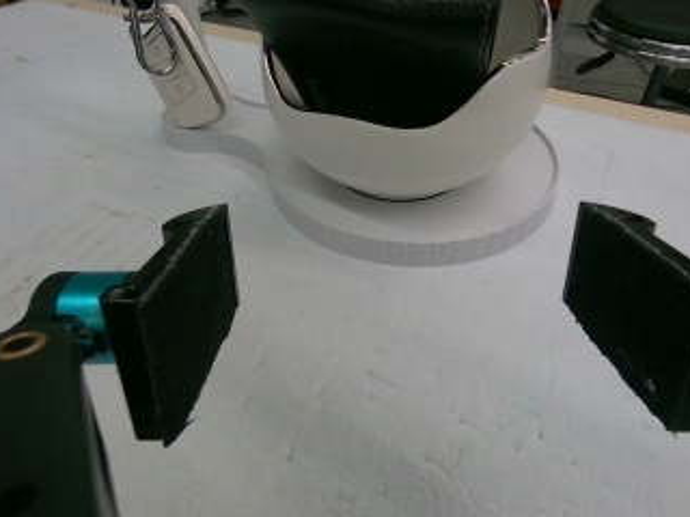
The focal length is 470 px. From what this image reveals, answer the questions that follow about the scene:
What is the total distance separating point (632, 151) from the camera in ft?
0.948

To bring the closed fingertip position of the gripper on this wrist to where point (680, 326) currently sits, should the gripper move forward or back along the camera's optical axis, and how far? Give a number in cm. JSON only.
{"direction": "back", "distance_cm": 3.4}

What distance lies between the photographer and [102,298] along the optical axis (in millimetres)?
74

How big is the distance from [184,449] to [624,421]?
15.5 centimetres

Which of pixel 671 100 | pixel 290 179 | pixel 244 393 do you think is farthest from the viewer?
pixel 671 100

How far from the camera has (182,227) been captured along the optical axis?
0.318ft

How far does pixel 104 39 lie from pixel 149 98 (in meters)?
0.163

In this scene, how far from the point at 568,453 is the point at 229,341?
134 millimetres

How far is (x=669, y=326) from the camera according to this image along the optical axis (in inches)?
3.17

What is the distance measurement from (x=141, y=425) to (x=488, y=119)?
6.32 inches

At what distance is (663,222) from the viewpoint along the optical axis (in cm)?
23.9

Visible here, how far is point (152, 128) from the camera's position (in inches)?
13.15

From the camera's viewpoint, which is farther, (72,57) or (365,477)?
(72,57)

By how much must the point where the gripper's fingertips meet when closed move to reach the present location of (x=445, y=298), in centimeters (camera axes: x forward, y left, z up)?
(9.6, -3.1, -0.9)

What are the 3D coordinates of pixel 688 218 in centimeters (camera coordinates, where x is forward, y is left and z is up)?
(24.1, -18.4, 2.1)

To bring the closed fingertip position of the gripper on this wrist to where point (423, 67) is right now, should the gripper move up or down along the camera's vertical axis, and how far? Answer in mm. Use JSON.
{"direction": "up", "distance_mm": 78}

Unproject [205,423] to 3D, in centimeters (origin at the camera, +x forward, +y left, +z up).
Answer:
(17.0, 5.0, -5.9)

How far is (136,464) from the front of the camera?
160mm

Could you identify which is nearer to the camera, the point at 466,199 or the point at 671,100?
the point at 466,199

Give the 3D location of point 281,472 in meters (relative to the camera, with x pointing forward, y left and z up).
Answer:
(0.155, 0.021, -0.071)

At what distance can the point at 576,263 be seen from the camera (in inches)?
4.41

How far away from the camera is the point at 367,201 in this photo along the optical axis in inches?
9.37

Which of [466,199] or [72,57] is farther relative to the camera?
[72,57]

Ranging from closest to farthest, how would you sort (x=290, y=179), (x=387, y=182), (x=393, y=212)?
(x=387, y=182), (x=393, y=212), (x=290, y=179)

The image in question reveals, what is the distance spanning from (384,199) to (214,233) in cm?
14.7

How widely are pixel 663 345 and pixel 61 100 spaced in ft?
1.399

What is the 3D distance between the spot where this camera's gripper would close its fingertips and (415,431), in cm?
7.4
